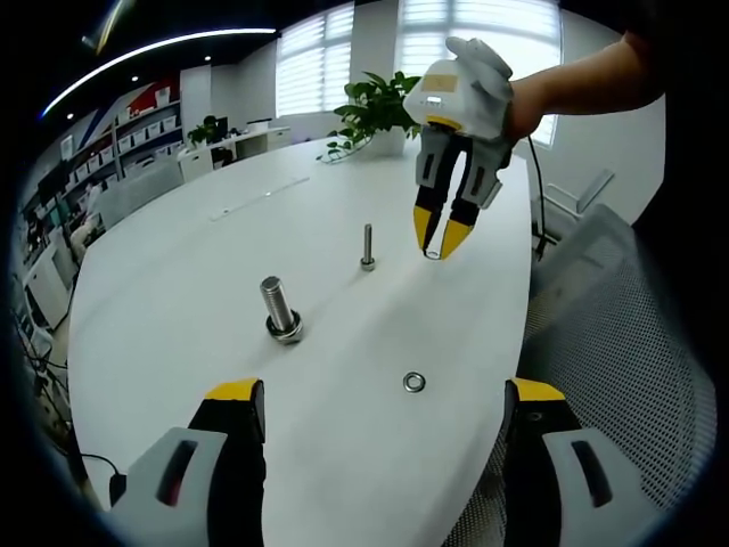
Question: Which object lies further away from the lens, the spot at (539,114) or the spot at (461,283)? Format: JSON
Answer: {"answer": "spot at (461,283)"}

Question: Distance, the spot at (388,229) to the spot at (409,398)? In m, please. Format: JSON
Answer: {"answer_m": 0.281}

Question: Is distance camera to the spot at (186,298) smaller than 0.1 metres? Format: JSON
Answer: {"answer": false}

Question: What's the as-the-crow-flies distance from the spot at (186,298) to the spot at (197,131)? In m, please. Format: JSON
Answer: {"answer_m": 3.176}

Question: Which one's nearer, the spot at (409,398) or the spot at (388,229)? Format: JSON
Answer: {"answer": "spot at (409,398)"}

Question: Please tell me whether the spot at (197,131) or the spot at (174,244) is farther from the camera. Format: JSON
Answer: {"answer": "spot at (197,131)"}

